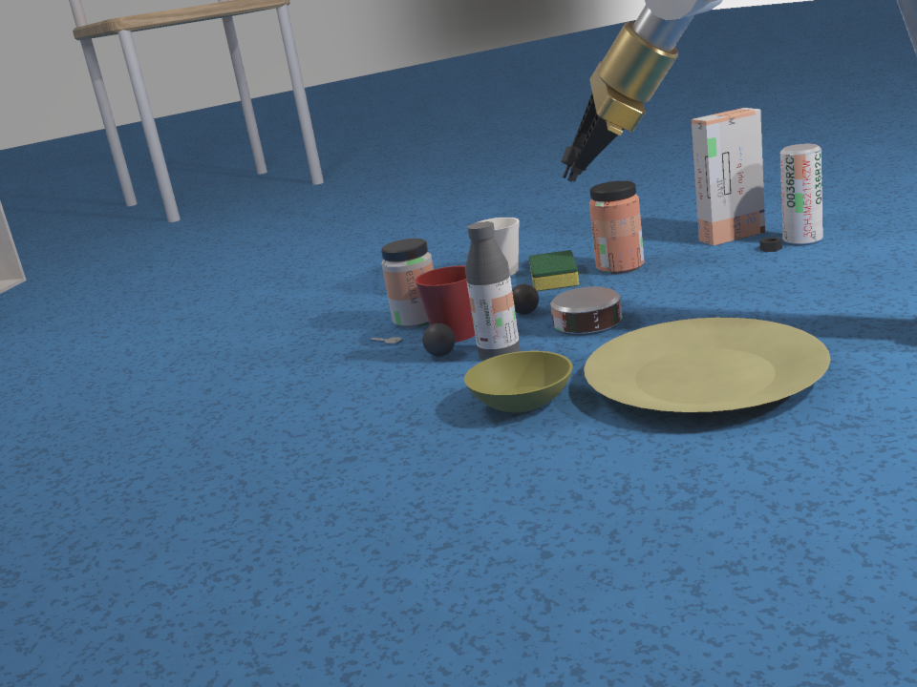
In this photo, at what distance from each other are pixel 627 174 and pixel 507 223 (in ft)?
2.002

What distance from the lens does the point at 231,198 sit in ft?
7.849

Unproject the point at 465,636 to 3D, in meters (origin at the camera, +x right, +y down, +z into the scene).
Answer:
(0.005, 0.199, 0.640)

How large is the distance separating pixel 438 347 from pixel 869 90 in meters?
1.849

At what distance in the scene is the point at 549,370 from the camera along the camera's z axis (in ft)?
3.282

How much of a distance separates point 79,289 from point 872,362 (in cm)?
136.9

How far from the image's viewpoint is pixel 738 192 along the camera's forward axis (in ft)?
4.515

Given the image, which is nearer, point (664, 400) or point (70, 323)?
point (664, 400)

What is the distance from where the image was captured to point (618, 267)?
1.323m

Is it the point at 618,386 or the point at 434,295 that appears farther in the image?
the point at 434,295

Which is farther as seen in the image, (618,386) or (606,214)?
(606,214)

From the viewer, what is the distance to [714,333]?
3.420 feet

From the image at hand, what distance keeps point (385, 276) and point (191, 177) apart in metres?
1.800

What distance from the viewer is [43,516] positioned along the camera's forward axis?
0.903m

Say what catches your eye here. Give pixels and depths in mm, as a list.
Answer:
- jar [403, 278]: 1221 mm
- can [586, 311]: 1116 mm

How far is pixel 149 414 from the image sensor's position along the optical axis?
1.107m

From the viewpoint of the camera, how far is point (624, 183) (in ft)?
4.324

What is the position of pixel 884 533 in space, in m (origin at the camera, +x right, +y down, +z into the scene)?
(0.305, 0.136, 0.676)
